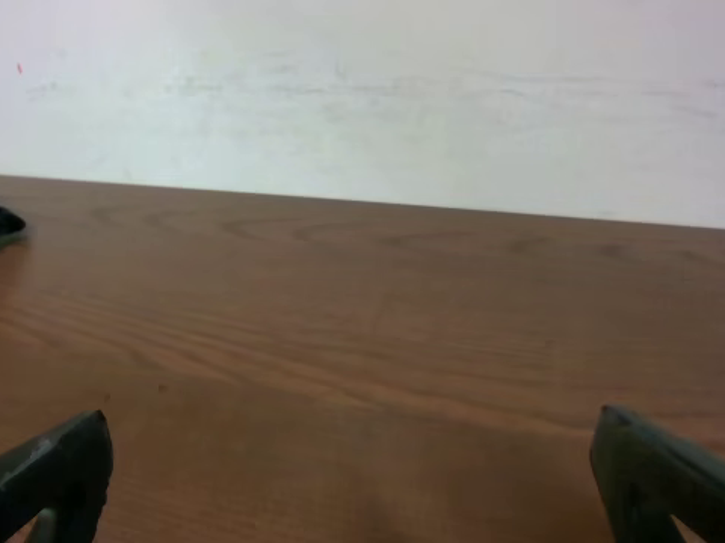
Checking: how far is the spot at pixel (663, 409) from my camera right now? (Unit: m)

About 0.325 m.

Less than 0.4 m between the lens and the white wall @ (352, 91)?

No.

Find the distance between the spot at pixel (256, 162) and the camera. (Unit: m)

About 0.643 m.

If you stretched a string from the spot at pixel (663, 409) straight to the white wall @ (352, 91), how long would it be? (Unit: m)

About 0.438 m.

